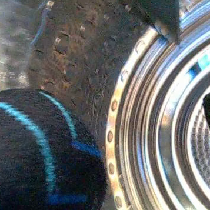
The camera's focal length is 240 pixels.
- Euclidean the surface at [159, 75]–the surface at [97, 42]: 14.7 cm
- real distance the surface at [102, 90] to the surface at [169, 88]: 14.0 cm
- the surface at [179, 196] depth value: 47.0 cm
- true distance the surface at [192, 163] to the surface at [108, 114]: 19.3 cm
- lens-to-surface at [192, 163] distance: 47.2 cm
